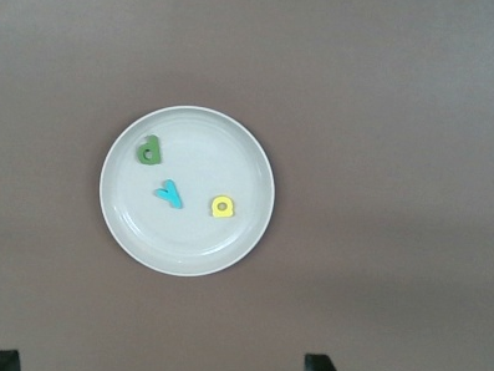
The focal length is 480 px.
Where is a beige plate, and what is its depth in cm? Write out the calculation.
Position in the image: (186, 249)
Endpoints: (100, 191), (275, 191)
Size in the image = 275 - 100 = 175 px
True size ≈ 20.1 cm
Depth = focal length × true size / size in the image = 480 × 20.1 / 175 = 55.1 cm
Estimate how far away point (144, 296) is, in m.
0.604
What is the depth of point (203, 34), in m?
0.533
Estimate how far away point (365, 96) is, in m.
0.538
